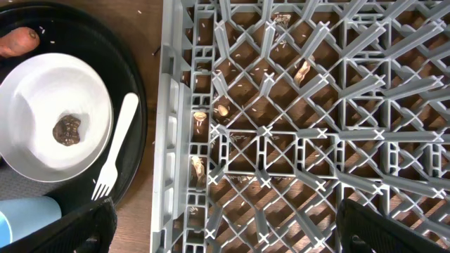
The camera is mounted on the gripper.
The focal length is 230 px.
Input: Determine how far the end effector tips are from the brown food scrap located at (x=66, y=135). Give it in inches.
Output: 12.5
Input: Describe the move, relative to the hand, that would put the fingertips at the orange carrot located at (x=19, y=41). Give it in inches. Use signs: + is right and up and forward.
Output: [-11.7, 1.8, 10.8]
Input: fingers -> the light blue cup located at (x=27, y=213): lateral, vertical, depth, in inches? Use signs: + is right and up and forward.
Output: [-9.3, -5.4, 5.1]
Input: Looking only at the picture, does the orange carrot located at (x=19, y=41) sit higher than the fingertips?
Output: yes
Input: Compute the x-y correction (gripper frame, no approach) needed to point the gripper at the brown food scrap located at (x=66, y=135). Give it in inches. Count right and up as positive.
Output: [-8.8, -2.9]
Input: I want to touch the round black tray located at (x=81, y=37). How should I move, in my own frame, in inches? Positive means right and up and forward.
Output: [-8.7, 2.0, 11.8]
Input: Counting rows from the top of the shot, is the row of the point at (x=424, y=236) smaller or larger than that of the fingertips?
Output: larger
